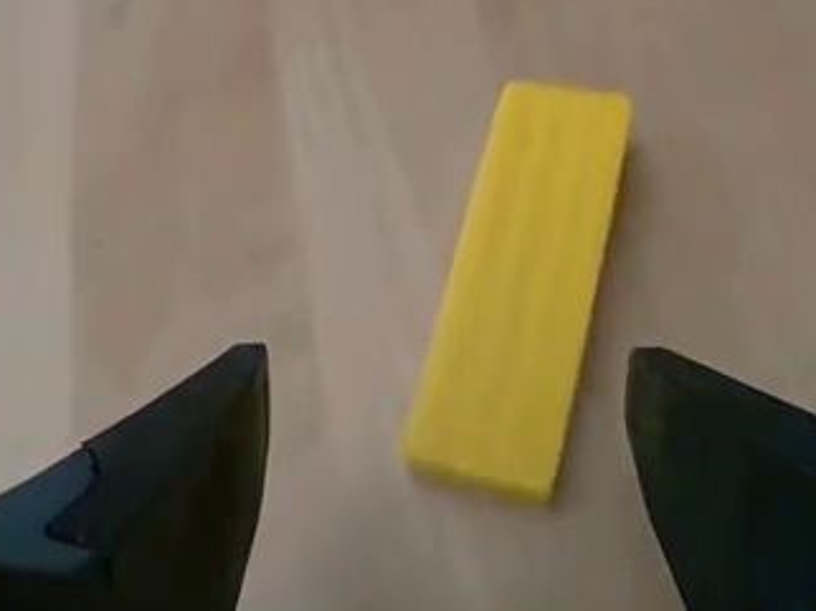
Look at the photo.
Input: Estimate the distance between the camera and the long yellow block at column 525, row 282. (Unit: meters)
Output: 0.135
Input: Say whether the arm needs to shift left or right to align with the long yellow block at column 525, row 282.
Output: right
